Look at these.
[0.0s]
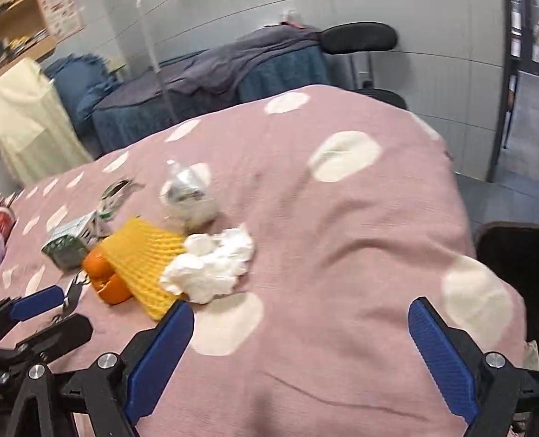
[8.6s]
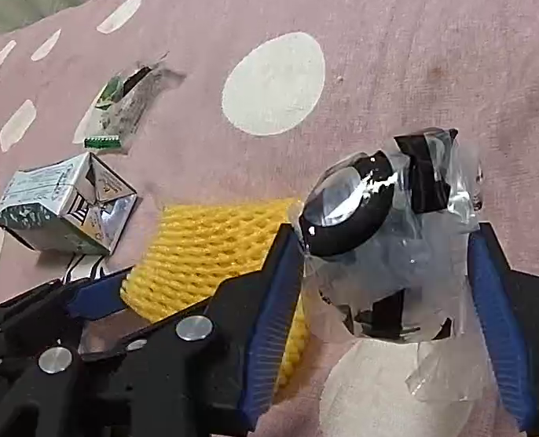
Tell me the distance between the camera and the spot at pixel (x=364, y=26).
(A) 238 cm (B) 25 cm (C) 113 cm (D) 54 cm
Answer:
(B) 25 cm
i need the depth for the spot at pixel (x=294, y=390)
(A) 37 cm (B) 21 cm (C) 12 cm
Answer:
(B) 21 cm
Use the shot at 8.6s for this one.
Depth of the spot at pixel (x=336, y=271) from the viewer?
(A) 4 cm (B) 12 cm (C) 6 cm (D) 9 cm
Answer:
(B) 12 cm
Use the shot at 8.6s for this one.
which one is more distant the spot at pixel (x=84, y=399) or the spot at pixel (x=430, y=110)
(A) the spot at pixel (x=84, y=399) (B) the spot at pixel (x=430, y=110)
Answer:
(B) the spot at pixel (x=430, y=110)
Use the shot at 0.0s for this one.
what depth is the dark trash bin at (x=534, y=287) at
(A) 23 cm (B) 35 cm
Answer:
(B) 35 cm
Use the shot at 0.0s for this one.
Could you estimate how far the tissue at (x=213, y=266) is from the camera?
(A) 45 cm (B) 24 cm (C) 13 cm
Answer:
(B) 24 cm
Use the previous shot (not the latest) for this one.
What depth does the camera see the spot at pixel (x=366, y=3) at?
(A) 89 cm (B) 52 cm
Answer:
(A) 89 cm
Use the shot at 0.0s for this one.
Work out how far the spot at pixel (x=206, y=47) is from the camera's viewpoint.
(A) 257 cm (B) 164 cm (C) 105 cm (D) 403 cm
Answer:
(B) 164 cm
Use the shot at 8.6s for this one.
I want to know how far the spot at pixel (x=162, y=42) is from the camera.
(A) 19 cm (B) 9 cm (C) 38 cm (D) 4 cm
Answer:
(C) 38 cm
